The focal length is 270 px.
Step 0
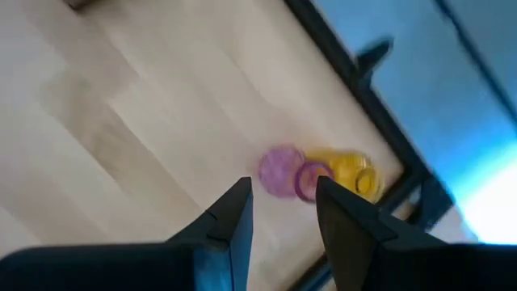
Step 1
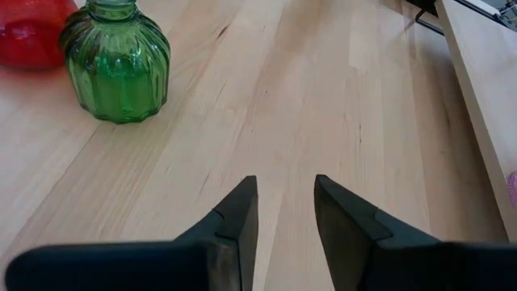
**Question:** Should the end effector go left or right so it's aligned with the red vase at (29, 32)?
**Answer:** Left, I think.

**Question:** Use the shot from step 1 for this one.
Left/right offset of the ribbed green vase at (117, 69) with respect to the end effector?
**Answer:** Something like 94 millimeters left.

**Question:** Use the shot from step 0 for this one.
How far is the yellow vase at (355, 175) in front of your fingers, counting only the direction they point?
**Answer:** About 141 millimeters along the axis.

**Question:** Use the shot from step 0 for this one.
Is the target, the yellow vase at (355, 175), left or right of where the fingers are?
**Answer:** Right, I think.

